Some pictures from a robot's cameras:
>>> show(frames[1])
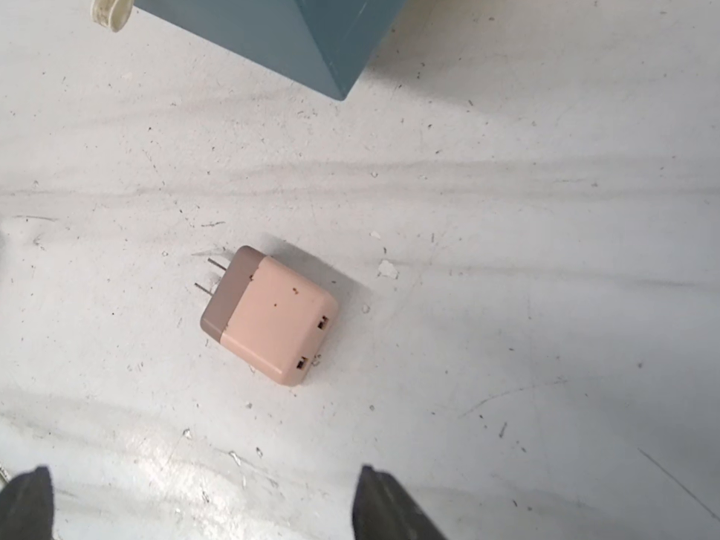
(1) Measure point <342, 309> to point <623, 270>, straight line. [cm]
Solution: roughly 10.1 cm
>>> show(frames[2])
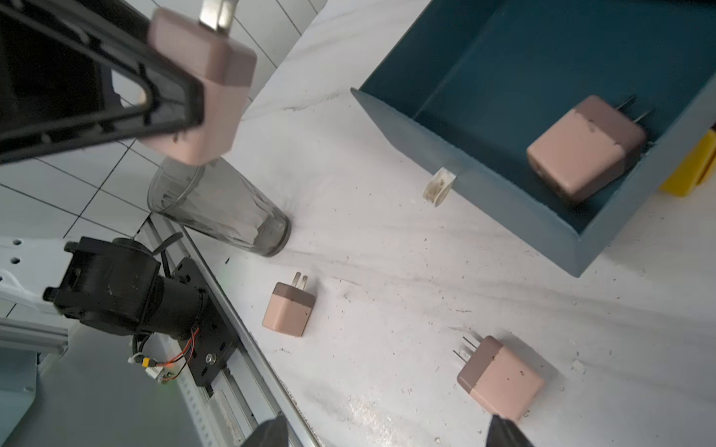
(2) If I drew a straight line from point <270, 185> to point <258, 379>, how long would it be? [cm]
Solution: roughly 26.2 cm
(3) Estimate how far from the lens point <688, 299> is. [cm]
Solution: roughly 19.7 cm
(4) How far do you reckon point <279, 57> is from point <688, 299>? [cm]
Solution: roughly 72.9 cm
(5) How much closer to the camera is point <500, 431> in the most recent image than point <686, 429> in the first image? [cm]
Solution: 12.5 cm
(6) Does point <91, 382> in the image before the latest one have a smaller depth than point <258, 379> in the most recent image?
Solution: yes
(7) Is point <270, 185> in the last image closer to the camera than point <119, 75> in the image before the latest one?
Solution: no
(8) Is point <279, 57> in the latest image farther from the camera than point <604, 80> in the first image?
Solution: yes
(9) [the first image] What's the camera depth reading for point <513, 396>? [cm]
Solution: roughly 21.4 cm
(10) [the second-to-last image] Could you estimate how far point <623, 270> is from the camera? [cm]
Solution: roughly 21.9 cm
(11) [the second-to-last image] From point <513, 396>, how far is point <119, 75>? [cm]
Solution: roughly 27.5 cm
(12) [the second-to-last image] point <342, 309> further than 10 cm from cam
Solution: yes
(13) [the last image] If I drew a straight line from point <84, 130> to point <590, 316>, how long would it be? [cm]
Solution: roughly 29.4 cm
